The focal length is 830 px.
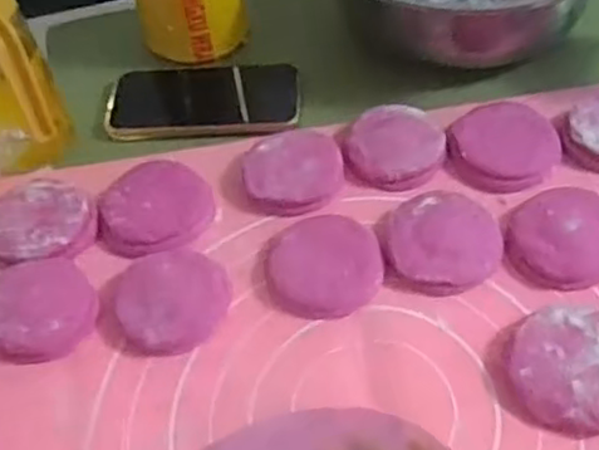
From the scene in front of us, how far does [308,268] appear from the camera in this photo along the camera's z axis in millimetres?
567

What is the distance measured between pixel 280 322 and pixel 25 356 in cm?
16.7

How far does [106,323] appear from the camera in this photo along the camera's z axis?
1.855 feet

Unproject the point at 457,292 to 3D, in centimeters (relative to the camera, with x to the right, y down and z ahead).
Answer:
(10.7, 4.5, 55.5)

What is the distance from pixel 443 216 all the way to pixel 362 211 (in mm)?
61

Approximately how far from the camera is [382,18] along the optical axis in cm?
68.7

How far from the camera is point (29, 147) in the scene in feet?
2.028

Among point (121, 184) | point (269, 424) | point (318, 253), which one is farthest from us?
point (121, 184)

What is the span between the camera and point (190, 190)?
0.625 metres

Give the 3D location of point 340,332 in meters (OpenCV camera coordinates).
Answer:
(0.027, 0.071, 0.550)

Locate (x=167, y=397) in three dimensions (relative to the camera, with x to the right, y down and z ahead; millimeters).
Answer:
(-84, 110, 533)

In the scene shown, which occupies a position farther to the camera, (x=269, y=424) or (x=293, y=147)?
(x=293, y=147)

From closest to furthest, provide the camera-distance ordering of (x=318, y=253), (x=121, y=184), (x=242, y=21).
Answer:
1. (x=318, y=253)
2. (x=121, y=184)
3. (x=242, y=21)

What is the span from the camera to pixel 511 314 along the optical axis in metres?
0.545

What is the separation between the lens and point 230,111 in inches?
31.33

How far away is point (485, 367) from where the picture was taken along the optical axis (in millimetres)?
523

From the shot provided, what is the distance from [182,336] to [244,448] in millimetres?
90

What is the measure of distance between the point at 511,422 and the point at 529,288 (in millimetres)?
100

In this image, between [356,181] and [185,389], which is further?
[356,181]

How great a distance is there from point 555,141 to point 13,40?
396mm

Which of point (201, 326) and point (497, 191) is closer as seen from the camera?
point (201, 326)

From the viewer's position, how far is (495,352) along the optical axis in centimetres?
52.7

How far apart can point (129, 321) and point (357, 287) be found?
0.501 ft
